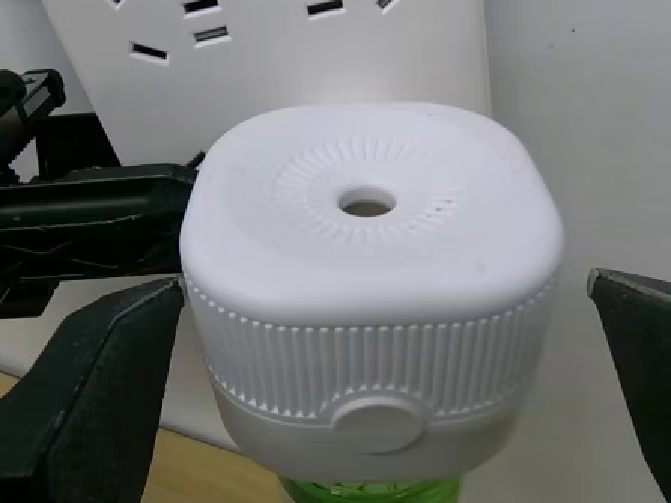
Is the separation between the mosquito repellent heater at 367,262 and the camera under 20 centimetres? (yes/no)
Yes.
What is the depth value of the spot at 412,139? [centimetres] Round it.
Approximately 10 centimetres.
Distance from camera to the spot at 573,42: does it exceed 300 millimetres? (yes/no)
No.
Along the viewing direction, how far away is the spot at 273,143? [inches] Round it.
Approximately 4 inches.
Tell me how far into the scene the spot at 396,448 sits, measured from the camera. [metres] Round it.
Approximately 0.09 metres.
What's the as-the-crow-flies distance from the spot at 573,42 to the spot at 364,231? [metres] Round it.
Approximately 0.08 metres.
